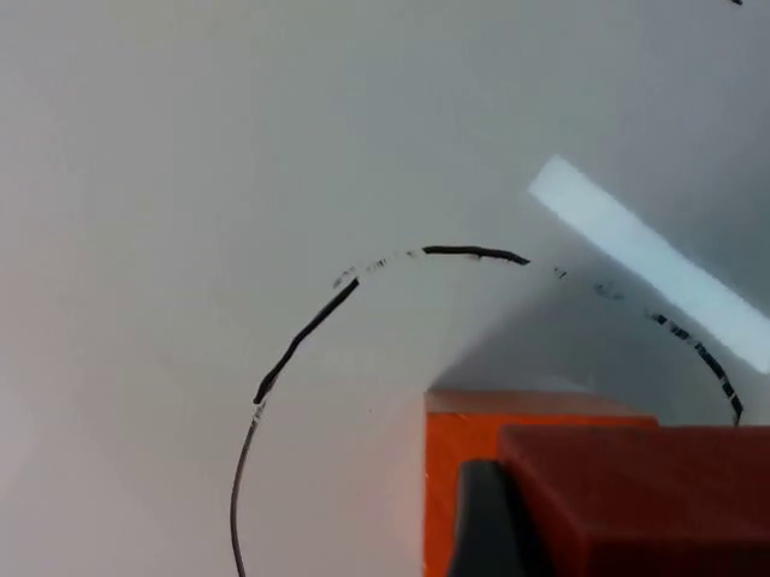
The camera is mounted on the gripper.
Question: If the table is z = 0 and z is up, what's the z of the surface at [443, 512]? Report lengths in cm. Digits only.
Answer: 5.3

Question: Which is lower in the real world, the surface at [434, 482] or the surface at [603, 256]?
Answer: surface at [603, 256]

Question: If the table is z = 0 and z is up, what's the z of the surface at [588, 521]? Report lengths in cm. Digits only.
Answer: 12.5

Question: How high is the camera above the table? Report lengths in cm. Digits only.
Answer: 21.0

